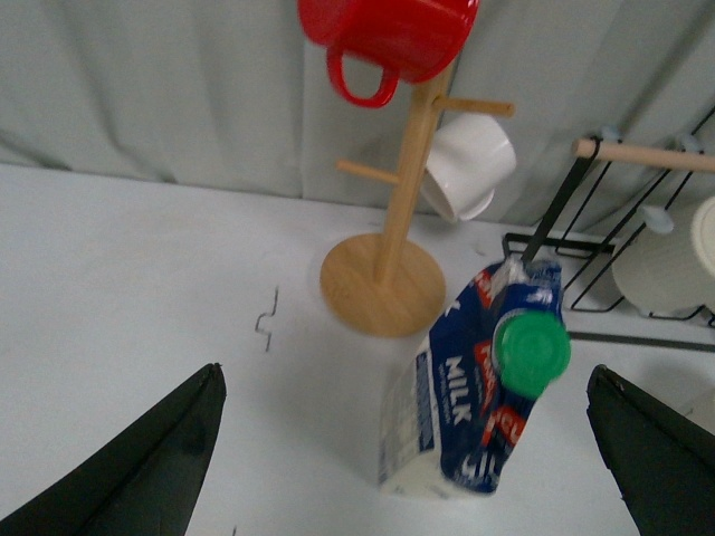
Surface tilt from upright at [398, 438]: 6°
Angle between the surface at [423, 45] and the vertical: 9°
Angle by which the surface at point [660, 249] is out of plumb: 1°
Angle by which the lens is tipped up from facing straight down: 39°
